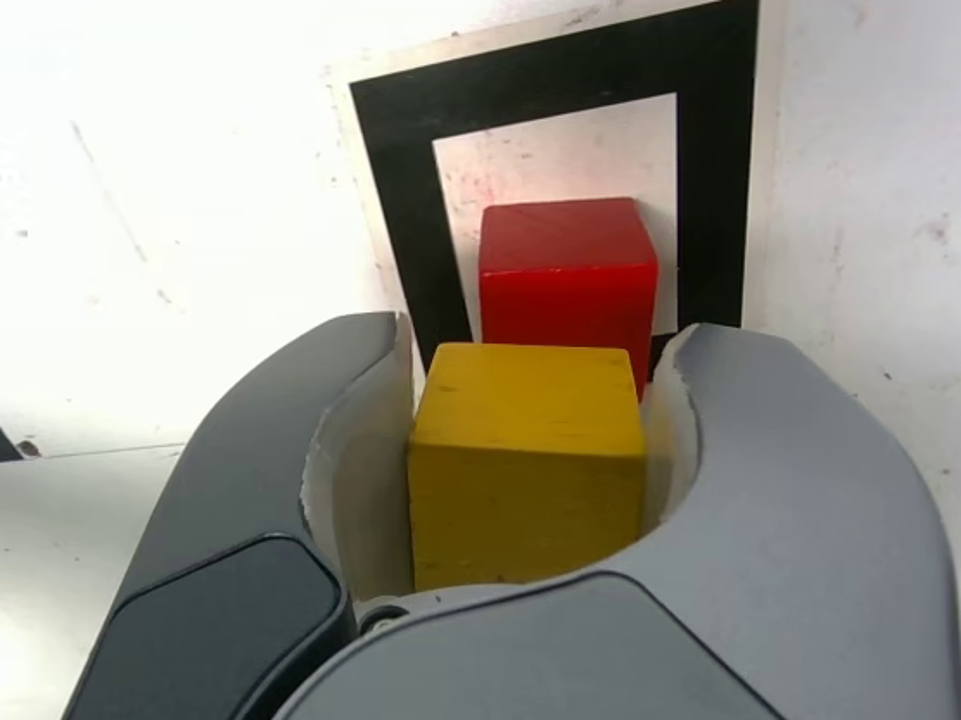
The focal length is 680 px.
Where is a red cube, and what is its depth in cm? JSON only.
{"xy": [567, 275], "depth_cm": 15.4}
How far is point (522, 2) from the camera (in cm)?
15.7
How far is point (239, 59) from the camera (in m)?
0.171
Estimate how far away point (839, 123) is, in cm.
16.5
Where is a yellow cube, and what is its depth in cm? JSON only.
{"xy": [524, 460], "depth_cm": 11.1}
